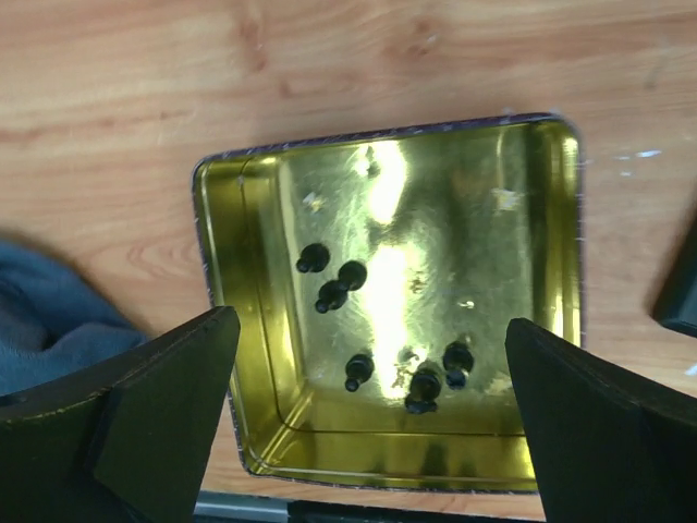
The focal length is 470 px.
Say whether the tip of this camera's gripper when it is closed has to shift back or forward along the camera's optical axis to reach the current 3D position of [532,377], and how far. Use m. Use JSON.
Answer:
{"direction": "back", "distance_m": 0.027}

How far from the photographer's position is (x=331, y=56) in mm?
245

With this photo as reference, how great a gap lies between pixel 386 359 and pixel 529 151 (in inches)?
5.34

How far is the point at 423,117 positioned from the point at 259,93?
0.296 feet

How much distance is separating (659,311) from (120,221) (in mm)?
309

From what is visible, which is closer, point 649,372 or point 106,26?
point 649,372

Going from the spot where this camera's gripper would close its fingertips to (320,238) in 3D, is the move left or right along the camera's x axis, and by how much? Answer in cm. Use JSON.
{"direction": "left", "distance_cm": 2.2}

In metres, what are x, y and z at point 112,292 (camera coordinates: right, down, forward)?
(-0.153, 0.020, 0.312)

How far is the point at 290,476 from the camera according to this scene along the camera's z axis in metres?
0.246

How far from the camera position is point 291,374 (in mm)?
286

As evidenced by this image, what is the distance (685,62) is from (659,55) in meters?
0.012

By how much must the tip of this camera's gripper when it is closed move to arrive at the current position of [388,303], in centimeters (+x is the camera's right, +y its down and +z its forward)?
(1.5, 0.3, 11.3)

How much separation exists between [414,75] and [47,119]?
0.740 ft

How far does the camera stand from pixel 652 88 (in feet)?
0.691

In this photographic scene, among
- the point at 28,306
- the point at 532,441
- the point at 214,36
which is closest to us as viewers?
the point at 532,441

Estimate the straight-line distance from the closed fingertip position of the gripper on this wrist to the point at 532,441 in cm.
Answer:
5.7

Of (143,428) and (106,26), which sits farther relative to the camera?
(106,26)

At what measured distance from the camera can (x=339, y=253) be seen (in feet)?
0.862

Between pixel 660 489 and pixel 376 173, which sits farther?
pixel 376 173

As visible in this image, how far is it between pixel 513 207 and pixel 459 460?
138 mm

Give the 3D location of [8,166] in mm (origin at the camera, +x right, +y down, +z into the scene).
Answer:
(-218, -61, 311)

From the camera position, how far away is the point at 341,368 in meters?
0.278

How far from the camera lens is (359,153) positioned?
0.811ft

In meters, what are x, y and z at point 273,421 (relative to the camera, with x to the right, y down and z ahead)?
(-0.043, 0.093, 0.276)

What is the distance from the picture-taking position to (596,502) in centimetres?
8.6

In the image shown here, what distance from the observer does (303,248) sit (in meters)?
0.267

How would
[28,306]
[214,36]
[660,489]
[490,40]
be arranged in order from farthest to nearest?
[28,306]
[214,36]
[490,40]
[660,489]
